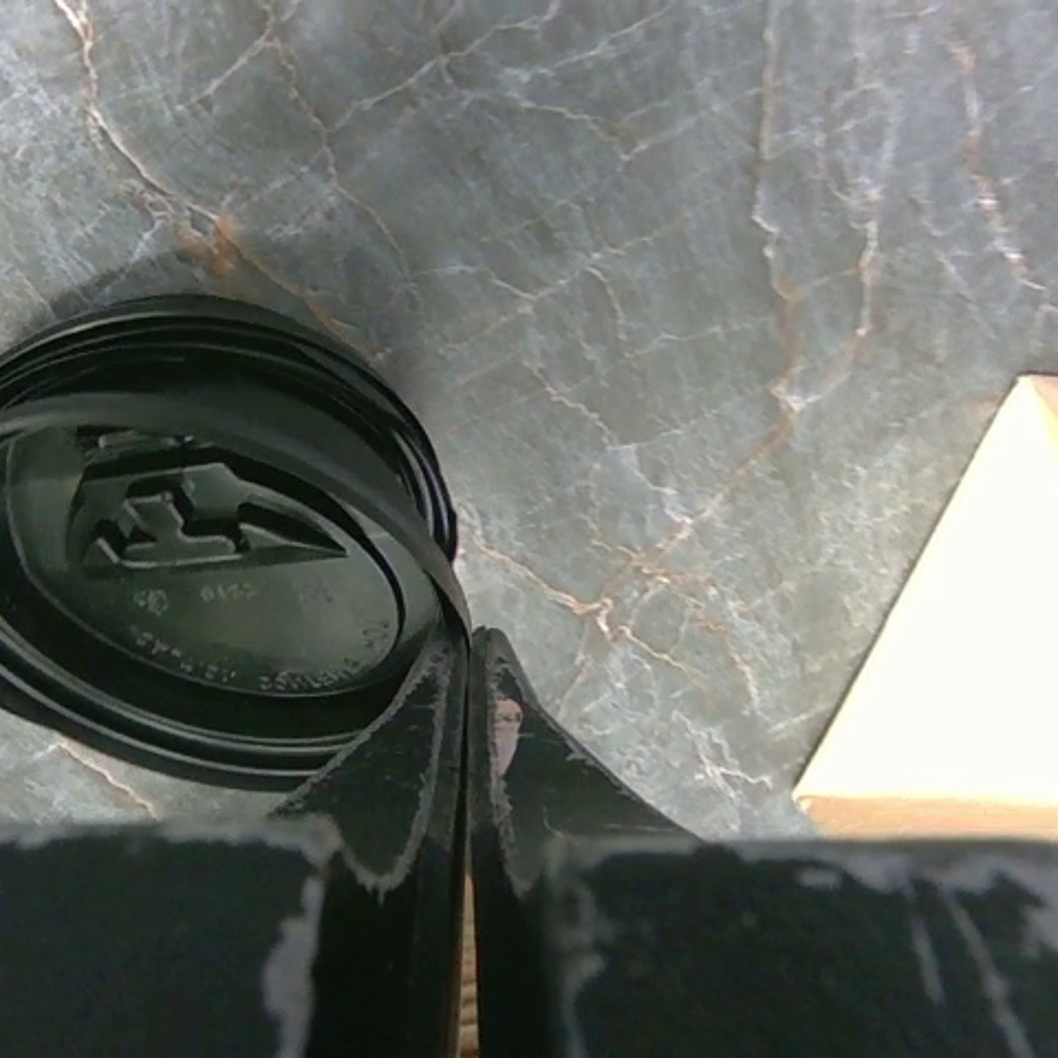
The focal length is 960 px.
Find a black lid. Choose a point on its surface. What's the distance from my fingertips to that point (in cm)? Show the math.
Where the fingertips would meet: pixel (467, 651), depth ≈ 14.9 cm
Black lid: pixel (175, 530), depth ≈ 16.0 cm
Ahead = object depth - fingertip depth = 16.0 - 14.9 = 1.1 cm
Right of the fingertips ≈ -4.9 cm
Down from the fingertips ≈ -1.9 cm
Distance = √(ahead² + right² + down²) = √(1.1² + (-4.9)² + (-1.9)²) = 5.4 cm
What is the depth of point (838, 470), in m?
0.23
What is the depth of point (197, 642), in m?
0.18
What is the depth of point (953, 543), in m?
0.24
